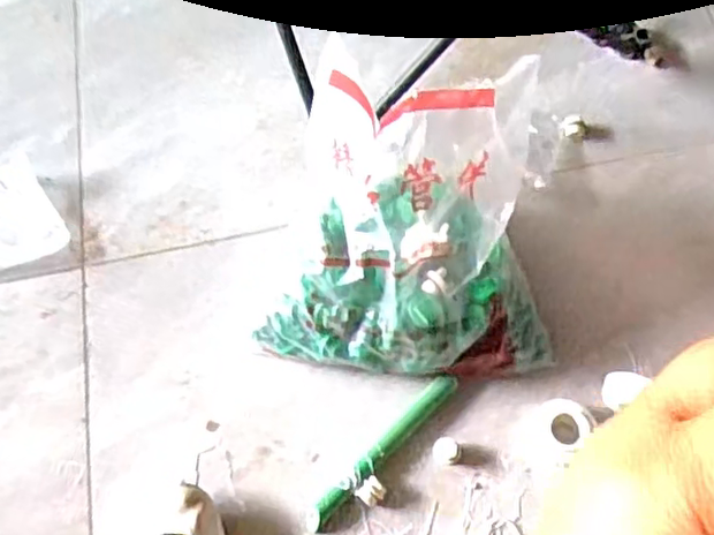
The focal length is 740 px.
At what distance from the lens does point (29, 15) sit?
1.090 meters

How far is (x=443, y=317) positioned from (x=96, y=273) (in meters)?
0.411

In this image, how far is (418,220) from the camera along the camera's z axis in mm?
746

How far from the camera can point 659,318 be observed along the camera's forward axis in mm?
747

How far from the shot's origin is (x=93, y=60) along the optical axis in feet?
3.231

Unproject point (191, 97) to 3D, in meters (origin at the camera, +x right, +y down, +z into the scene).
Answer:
(-0.208, -0.214, 0.928)

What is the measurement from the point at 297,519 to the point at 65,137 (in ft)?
1.860

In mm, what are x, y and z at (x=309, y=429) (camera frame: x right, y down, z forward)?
(-47, 158, 719)

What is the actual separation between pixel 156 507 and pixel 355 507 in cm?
18.6

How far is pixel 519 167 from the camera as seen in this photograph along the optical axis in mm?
705

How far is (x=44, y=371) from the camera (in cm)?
76.5

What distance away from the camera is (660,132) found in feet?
2.777

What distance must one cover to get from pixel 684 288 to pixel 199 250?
51.1 cm

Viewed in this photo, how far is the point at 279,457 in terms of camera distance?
0.713 meters

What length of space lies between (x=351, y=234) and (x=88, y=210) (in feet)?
1.252

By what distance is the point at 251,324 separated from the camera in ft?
2.521

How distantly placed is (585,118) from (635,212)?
0.131 meters

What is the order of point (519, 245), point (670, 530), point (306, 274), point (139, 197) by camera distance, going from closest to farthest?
1. point (670, 530)
2. point (306, 274)
3. point (519, 245)
4. point (139, 197)

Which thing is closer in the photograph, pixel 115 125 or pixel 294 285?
pixel 294 285

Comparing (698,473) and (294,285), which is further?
(294,285)

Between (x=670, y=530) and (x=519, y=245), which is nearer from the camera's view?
(x=670, y=530)

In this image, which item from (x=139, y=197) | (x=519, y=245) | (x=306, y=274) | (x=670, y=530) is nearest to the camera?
(x=670, y=530)

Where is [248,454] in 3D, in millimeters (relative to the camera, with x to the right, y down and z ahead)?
(-106, 182, 716)
